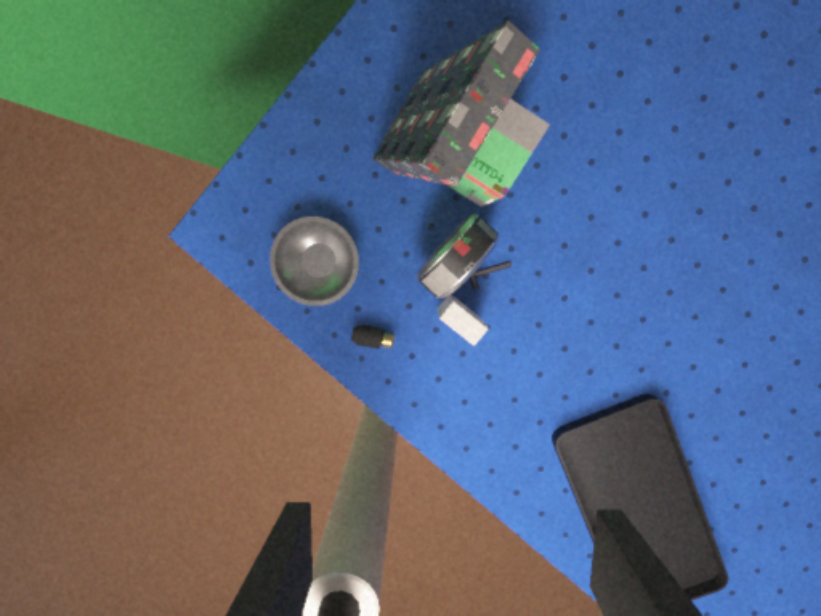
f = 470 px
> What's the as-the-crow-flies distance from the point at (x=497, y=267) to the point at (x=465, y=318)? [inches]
~3.1 in
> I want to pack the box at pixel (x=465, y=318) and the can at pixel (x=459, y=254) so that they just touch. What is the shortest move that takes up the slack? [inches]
~0.3 in
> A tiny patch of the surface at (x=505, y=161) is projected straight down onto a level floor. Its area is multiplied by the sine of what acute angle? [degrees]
~90 degrees
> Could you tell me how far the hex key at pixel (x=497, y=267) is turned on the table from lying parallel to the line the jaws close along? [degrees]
~18 degrees
